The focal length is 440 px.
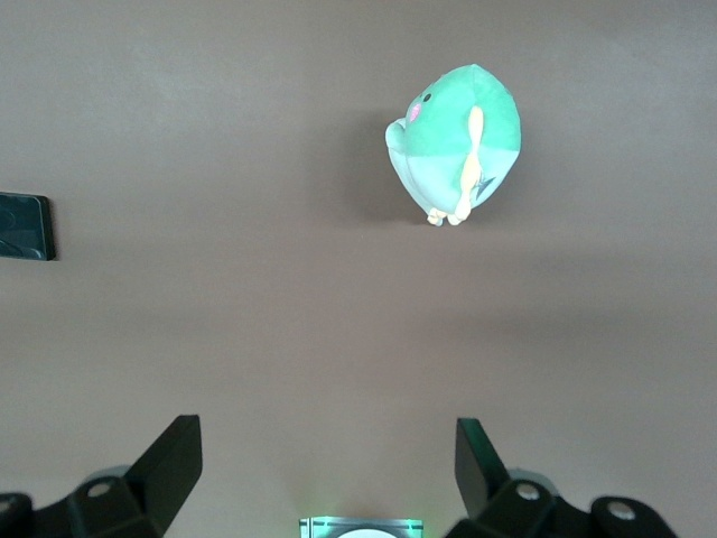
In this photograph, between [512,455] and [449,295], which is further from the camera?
[512,455]

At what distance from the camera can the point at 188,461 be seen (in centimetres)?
14.2

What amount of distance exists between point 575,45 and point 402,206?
0.890ft

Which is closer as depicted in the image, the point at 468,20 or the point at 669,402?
the point at 468,20

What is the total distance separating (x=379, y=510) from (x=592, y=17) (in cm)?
73.1

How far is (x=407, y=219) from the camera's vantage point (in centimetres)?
55.5

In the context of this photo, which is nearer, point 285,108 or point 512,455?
point 285,108

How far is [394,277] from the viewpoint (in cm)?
57.6

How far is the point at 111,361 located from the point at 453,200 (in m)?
0.534

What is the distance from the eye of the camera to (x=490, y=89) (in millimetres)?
356

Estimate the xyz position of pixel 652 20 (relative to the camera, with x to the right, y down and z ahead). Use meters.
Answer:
(0.332, -0.285, 0.490)

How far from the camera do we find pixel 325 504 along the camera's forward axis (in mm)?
677

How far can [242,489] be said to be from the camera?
0.672m

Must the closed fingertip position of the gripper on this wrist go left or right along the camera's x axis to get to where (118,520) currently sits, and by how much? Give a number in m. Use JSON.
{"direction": "left", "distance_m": 0.043}

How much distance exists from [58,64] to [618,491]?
38.12 inches

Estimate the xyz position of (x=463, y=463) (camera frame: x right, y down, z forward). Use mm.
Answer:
(33, 63, 140)

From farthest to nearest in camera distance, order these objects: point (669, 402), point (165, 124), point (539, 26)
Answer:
point (669, 402) → point (165, 124) → point (539, 26)

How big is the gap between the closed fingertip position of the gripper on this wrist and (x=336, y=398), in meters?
0.479

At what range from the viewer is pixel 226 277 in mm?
581

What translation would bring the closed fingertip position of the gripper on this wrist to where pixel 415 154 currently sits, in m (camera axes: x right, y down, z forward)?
(0.058, -0.163, 0.221)

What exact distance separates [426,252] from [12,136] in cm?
54.1

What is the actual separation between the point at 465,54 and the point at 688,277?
41.1cm

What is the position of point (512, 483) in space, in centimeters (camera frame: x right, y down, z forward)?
(3.9, 5.4, 11.0)

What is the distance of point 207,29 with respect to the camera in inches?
19.75

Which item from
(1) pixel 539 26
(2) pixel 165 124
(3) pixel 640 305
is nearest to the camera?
(1) pixel 539 26

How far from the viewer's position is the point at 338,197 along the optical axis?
0.550 meters

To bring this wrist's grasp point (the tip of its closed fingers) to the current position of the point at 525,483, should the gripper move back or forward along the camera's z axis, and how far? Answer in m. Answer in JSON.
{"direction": "back", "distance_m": 0.056}
